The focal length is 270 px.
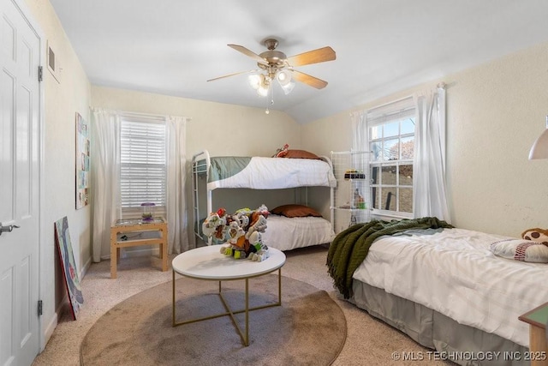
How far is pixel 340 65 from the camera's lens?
3.09 m

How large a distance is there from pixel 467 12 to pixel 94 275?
4.42 metres

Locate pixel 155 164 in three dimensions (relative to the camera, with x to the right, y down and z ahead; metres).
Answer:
(-1.78, -0.28, 4.11)

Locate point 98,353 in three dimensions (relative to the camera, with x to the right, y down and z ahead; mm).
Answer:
(-1146, 1115, 1785)

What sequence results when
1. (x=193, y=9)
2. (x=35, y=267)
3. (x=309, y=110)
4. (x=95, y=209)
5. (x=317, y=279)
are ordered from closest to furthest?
(x=35, y=267) < (x=193, y=9) < (x=317, y=279) < (x=95, y=209) < (x=309, y=110)

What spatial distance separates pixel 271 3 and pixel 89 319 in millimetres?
2857

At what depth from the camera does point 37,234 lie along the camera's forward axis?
5.66ft

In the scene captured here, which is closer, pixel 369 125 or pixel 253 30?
pixel 253 30

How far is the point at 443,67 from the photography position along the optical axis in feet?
9.07

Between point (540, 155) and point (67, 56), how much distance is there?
3.52 metres

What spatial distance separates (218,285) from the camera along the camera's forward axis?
9.61 ft

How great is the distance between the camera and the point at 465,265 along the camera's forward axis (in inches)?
66.7

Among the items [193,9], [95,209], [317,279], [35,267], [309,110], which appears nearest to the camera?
[35,267]

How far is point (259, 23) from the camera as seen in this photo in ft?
7.44

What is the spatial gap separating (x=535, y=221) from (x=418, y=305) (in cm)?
126

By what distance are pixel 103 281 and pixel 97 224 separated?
963mm

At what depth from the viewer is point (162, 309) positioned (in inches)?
93.8

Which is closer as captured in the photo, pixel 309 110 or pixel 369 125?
pixel 369 125

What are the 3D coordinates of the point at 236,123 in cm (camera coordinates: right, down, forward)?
(-64, -103, 470)

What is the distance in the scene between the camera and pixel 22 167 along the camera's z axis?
154 cm

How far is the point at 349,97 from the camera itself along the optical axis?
3.85 metres

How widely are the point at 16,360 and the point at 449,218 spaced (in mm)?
3494

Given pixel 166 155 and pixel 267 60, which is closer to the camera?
pixel 267 60
